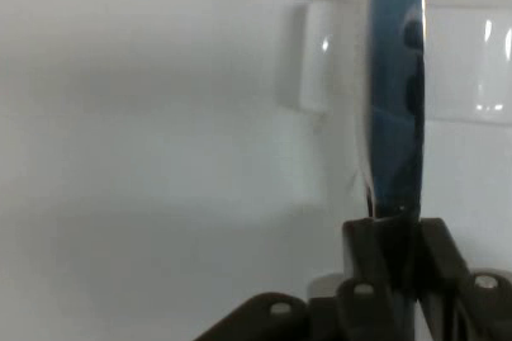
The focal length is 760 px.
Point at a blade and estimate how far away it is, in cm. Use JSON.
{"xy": [396, 62], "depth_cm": 17.5}
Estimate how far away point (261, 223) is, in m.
0.25
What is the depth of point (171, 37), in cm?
24.9
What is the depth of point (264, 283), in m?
0.25
